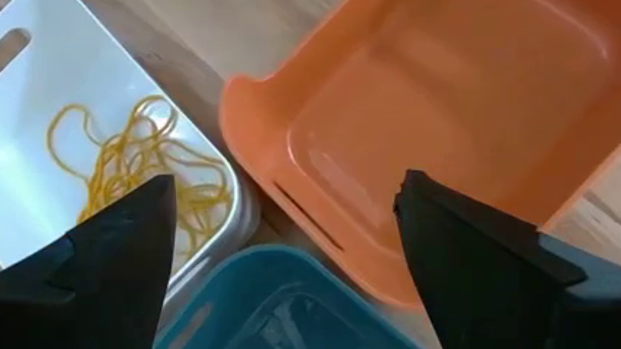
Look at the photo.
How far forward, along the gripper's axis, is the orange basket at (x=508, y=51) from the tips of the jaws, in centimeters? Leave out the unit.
17.5

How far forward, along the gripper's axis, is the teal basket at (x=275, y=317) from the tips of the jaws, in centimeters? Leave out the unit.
11.2

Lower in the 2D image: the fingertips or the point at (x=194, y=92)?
The fingertips

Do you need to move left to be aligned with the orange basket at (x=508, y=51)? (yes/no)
No

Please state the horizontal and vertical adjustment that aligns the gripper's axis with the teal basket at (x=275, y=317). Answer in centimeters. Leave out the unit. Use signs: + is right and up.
[0.4, -14.6]

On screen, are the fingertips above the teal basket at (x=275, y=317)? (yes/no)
Yes

